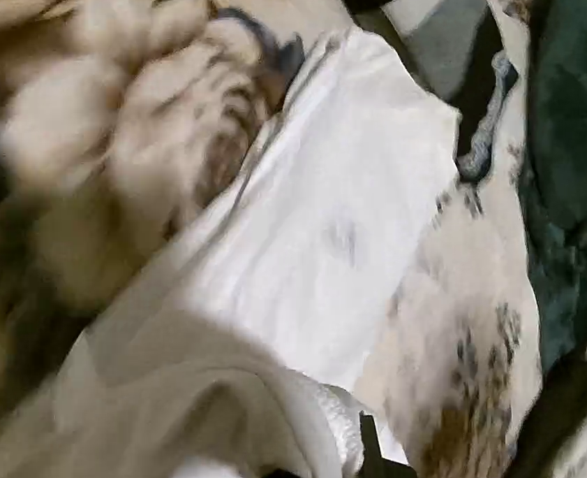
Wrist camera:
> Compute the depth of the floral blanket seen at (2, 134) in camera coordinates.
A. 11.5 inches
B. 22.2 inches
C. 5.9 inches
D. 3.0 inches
C.
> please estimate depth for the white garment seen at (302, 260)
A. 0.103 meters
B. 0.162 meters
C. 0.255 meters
C.
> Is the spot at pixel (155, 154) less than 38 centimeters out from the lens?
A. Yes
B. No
A.
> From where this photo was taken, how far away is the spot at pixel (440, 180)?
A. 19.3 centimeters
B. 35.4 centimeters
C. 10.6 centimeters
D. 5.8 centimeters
B.
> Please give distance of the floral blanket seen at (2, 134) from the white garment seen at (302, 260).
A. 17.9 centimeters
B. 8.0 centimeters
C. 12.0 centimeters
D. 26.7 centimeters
A.
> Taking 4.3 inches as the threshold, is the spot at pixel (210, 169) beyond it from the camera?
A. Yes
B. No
A.
